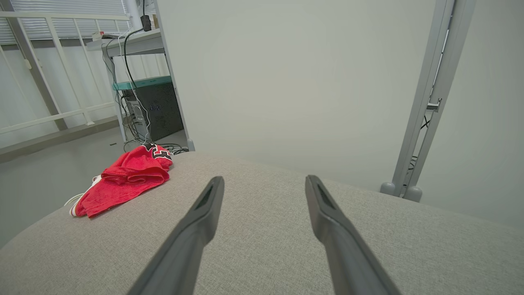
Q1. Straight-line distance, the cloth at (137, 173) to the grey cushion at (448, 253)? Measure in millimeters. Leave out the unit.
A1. 545

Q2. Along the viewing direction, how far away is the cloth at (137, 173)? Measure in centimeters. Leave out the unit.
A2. 42.5

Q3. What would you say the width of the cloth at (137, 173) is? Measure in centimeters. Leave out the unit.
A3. 8.0

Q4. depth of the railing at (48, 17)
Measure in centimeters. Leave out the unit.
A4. 161.1

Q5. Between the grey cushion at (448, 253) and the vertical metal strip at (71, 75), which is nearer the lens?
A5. grey cushion

